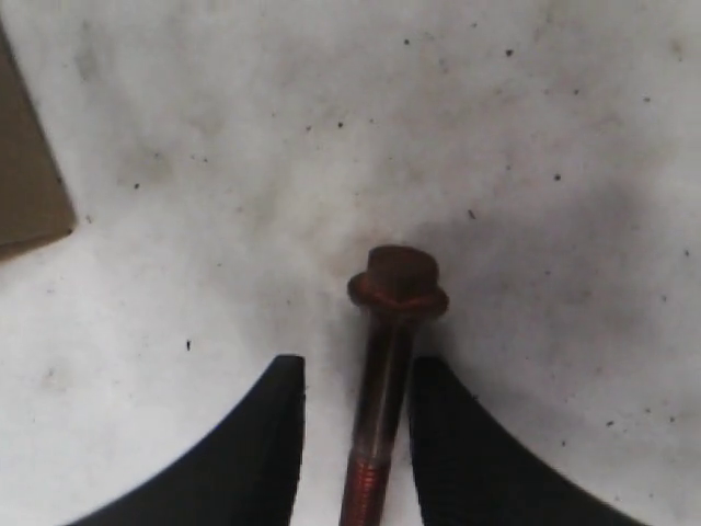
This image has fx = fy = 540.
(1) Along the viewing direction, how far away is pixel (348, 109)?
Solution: approximately 11.5 cm
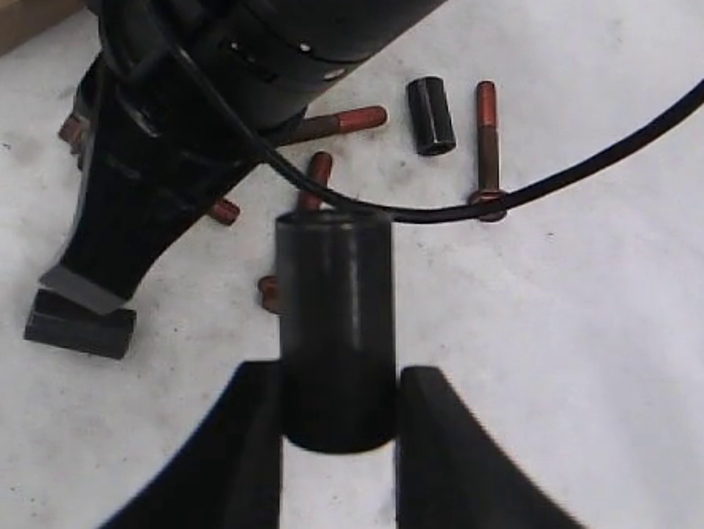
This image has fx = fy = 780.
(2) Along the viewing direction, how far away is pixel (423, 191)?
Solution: approximately 35.6 cm
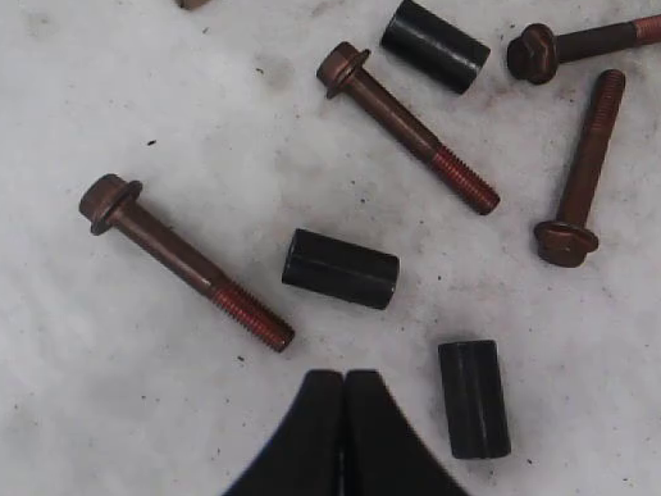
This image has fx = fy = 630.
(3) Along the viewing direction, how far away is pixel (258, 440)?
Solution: approximately 19.3 cm
